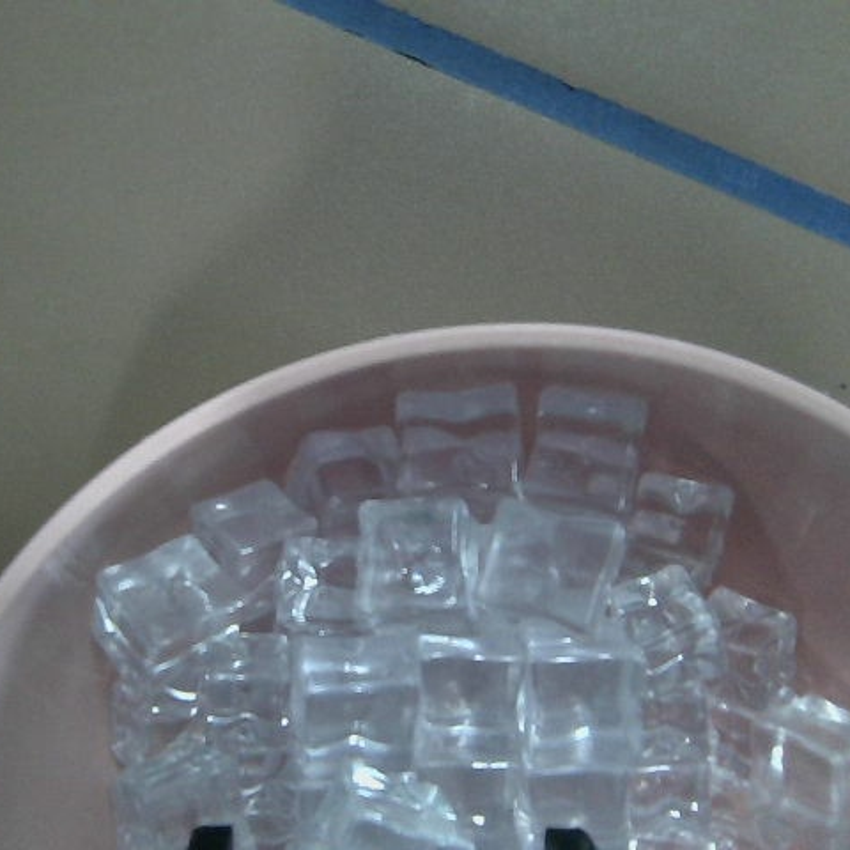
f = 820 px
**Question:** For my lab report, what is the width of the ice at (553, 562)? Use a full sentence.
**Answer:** For the ice at (553, 562), the width is 2.6 centimetres.

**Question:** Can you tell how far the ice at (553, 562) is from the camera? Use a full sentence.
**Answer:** The ice at (553, 562) appears at a camera distance of 16.1 centimetres.

